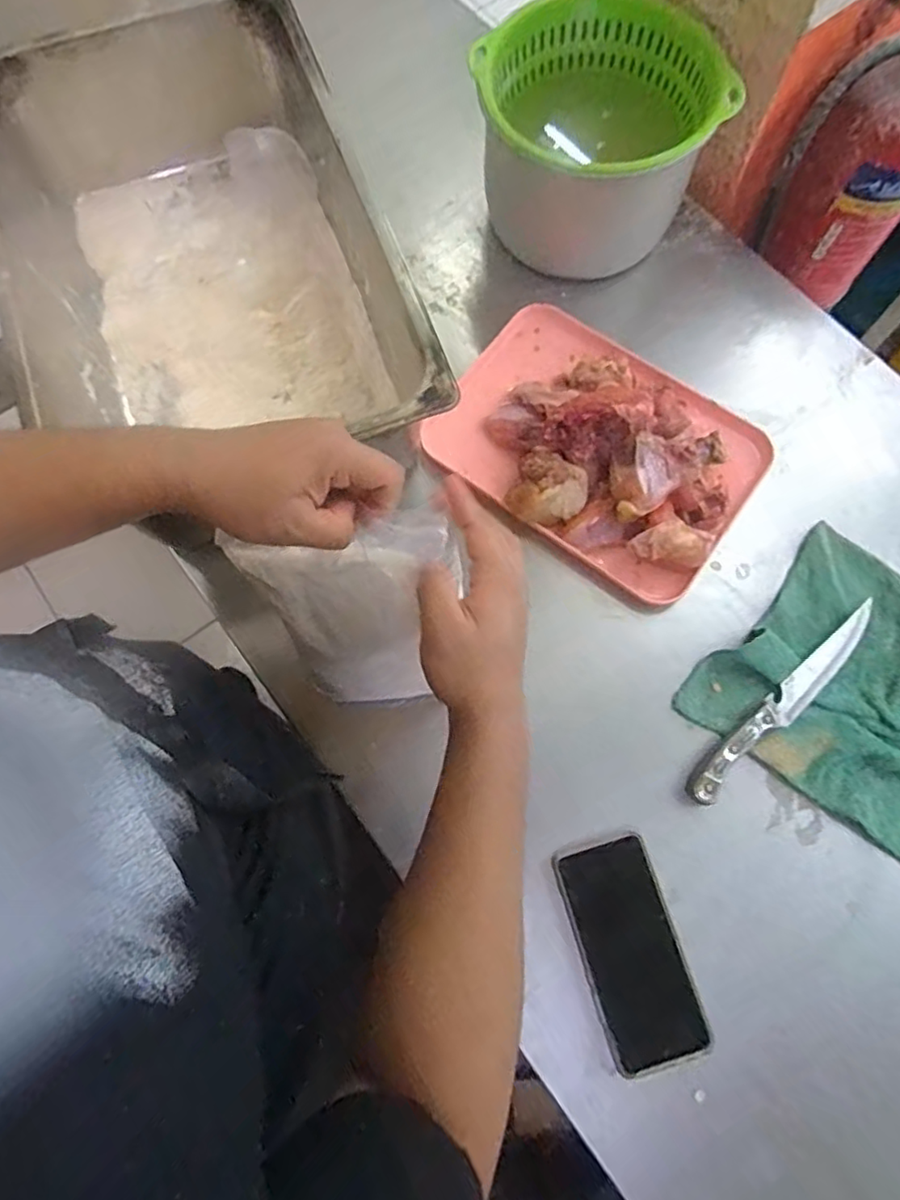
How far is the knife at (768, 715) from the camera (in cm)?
55.3
